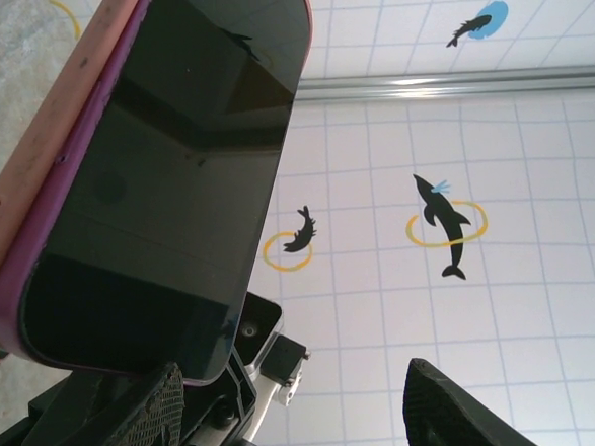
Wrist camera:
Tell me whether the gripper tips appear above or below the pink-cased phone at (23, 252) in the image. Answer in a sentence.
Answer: The gripper tips appear below the pink-cased phone at (23, 252) in the image.
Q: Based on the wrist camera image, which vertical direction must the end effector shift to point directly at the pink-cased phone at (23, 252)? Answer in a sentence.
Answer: Pointing the TCP at the pink-cased phone at (23, 252) means moving it in the image up.
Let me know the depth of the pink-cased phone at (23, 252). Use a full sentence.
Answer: The camera's distance to the pink-cased phone at (23, 252) comes out to 0.066 metres.
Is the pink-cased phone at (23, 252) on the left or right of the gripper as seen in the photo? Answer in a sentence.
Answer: The pink-cased phone at (23, 252) is positioned to the gripper's left.
